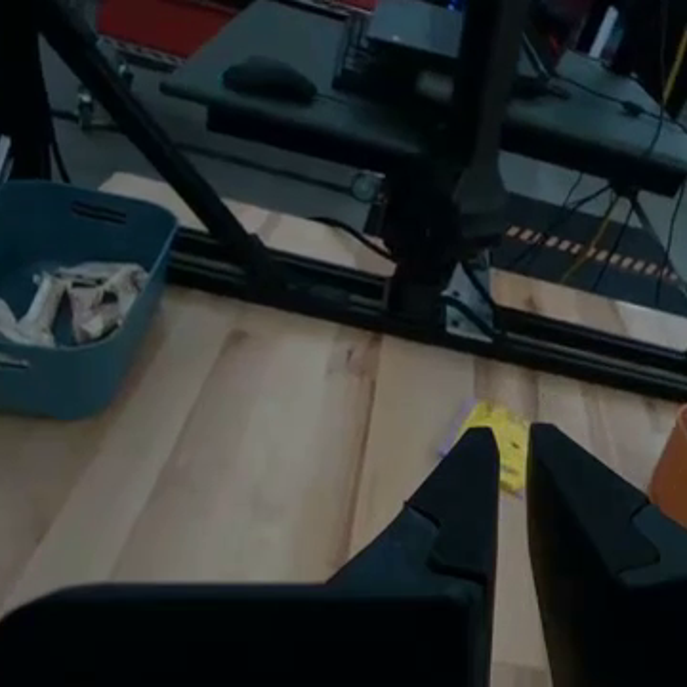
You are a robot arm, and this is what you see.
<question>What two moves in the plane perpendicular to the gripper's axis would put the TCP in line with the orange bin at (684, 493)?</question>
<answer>18.5 cm right, 22.5 cm down.</answer>
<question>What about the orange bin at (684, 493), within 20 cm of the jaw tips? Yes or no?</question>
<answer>No.</answer>
